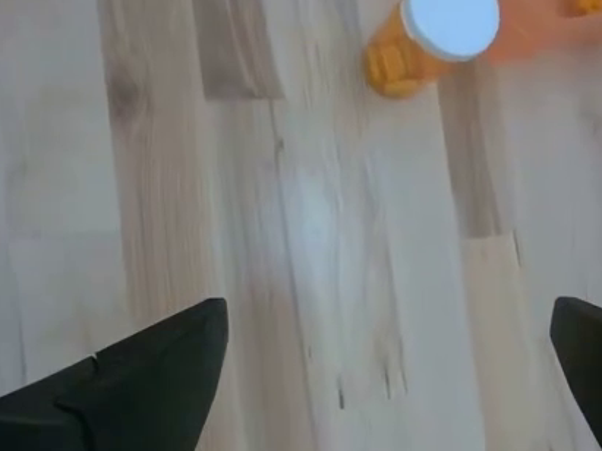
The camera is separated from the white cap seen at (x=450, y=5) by 20.5 cm.
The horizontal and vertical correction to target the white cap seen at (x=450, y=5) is 3.4 cm to the right and 7.7 cm up.
